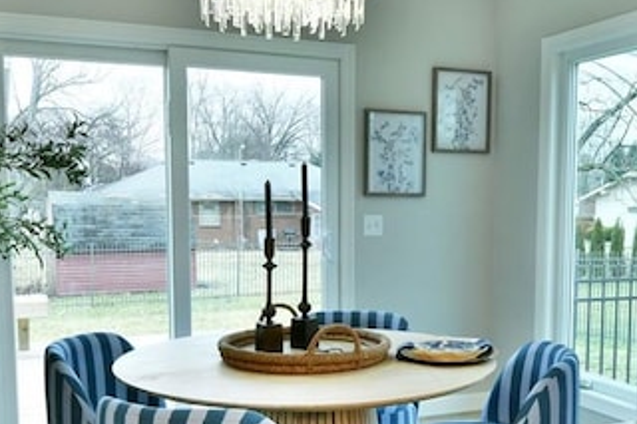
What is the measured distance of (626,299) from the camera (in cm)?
358

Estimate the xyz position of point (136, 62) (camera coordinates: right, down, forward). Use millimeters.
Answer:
(-879, -720, 3869)

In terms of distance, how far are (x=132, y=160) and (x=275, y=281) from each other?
0.98 m

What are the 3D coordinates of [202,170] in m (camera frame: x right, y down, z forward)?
(-0.59, -0.21, 3.96)

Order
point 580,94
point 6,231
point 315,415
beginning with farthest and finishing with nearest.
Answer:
point 580,94, point 6,231, point 315,415

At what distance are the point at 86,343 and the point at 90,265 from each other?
116cm

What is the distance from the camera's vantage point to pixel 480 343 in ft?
8.21

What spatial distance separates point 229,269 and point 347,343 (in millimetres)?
1499

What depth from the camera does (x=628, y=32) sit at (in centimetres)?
350

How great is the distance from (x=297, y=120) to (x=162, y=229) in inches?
36.2

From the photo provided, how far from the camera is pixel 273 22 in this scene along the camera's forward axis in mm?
2779

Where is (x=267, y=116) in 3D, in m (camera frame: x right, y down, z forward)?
(-0.26, -0.50, 4.09)

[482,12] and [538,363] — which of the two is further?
[482,12]

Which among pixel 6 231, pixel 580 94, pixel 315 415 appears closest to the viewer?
pixel 315 415

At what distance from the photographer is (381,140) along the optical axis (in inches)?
167

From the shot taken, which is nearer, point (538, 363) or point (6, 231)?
point (538, 363)

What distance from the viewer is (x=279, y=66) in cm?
407

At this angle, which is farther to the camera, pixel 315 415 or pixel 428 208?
pixel 428 208

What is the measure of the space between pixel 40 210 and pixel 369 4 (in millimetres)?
1997

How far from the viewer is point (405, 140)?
169 inches

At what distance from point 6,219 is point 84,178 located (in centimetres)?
37

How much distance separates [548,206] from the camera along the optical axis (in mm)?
4039

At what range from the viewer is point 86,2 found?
3.74 metres
